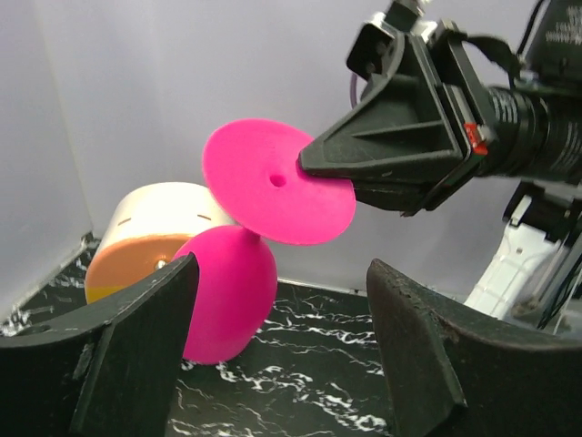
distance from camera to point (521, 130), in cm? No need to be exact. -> ~21 centimetres
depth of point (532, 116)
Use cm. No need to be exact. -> ~21 centimetres
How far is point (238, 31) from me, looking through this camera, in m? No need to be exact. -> ~0.56 metres
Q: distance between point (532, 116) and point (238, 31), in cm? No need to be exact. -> ~48 centimetres
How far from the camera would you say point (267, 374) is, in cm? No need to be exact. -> ~58 centimetres
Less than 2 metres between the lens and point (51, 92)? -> yes
